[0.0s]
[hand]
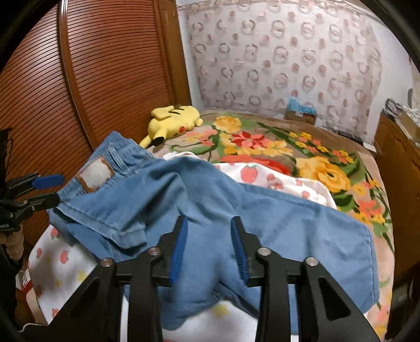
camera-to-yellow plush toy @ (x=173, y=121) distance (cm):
94.6
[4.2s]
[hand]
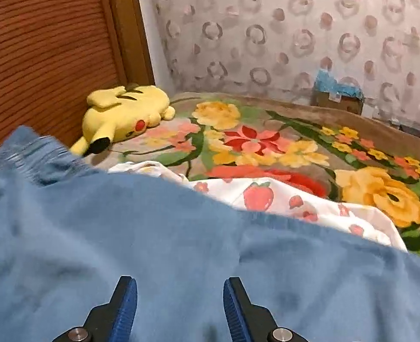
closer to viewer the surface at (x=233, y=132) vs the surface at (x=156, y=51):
surface at (x=233, y=132)
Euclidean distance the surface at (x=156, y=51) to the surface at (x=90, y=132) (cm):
136.7
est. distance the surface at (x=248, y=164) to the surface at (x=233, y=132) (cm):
22.1
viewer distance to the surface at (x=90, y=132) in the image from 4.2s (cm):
90.4
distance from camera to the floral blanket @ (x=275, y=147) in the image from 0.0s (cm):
91.0
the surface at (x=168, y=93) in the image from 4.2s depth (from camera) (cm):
217.6
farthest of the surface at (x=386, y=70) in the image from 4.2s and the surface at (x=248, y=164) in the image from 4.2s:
surface at (x=386, y=70) in the image from 4.2s
